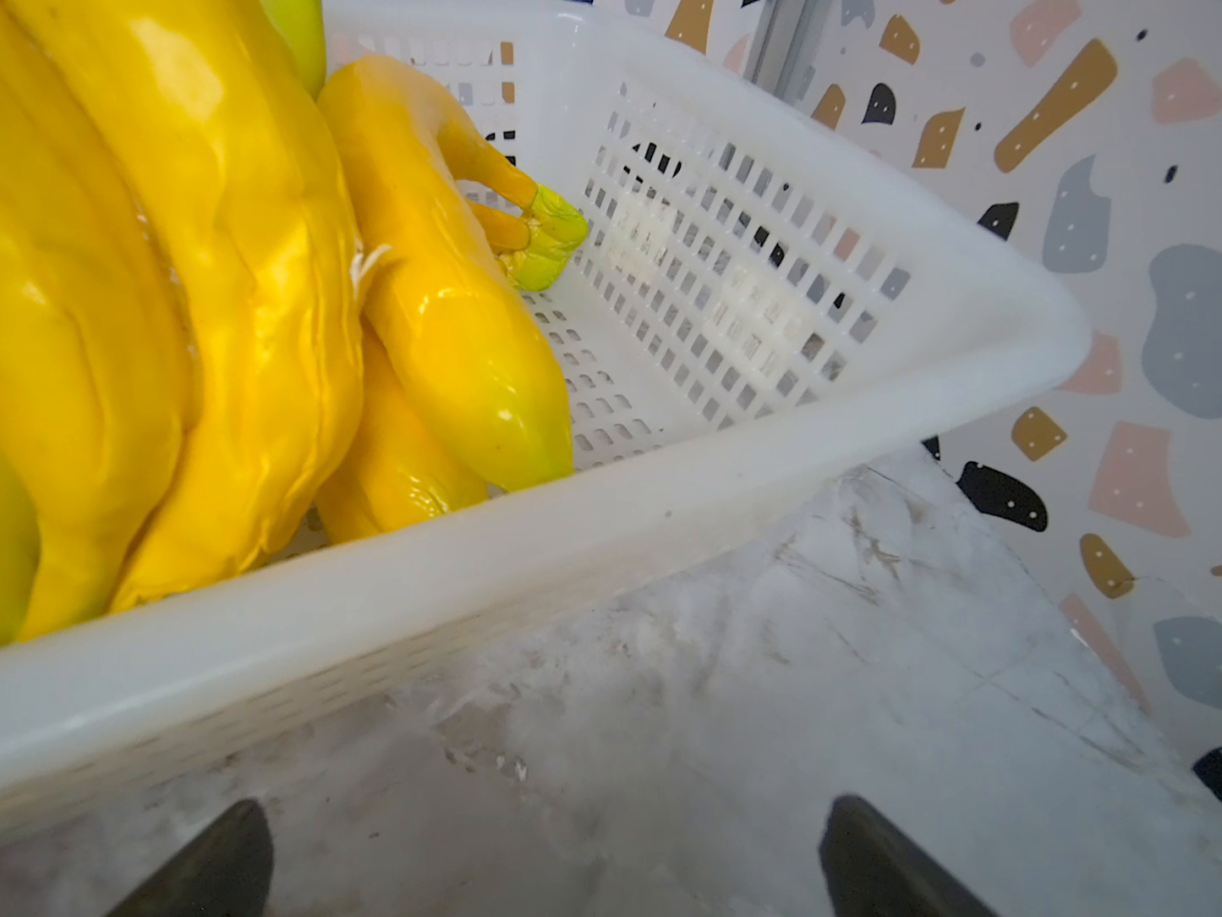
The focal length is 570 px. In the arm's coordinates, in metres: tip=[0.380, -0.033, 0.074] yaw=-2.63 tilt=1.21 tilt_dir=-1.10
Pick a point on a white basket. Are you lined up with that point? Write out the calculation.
White basket: at (629, 518)
Where the gripper would land, going straight down: (526, 901)
Error right in the image: about 0.006 m
Error up in the image: about 0.024 m
Image right, in the arm's axes = (cos(yaw), sin(yaw)) = (cos(-2.63), sin(-2.63)) = (-0.872, -0.490)
Image up, in the arm's axes = (-sin(yaw), cos(yaw)) = (0.490, -0.872)
Move = error right * image right + error up * image up = 0.006 * (-0.872, -0.490) + 0.024 * (0.490, -0.872) = (0.007, -0.024) m
New position = tip + move = (0.380, -0.033) + (0.007, -0.024) = (0.387, -0.057) m
Distance to move = sqrt(0.007^2 + (-0.024)^2) = 0.025 m
Lined up (within 0.02 m)? 0.025 >= 0.02, so no
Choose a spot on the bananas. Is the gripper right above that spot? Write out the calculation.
Bananas: at (103, 290)
Where the gripper would land, going straight down: (526, 901)
Error right in the image: about -0.076 m
Error up in the image: about 0.053 m
Image right, in the arm's axes = (cos(yaw), sin(yaw)) = (cos(-2.63), sin(-2.63)) = (-0.872, -0.490)
Image up, in the arm's axes = (-sin(yaw), cos(yaw)) = (0.490, -0.872)
Move = error right * image right + error up * image up = -0.076 * (-0.872, -0.490) + 0.053 * (0.490, -0.872) = (0.092, -0.009) m
New position = tip + move = (0.380, -0.033) + (0.092, -0.009) = (0.472, -0.042) m
Distance to move = sqrt(0.092^2 + (-0.009)^2) = 0.092 m
Lined up (within 0.02 m)? 0.092 >= 0.02, so no
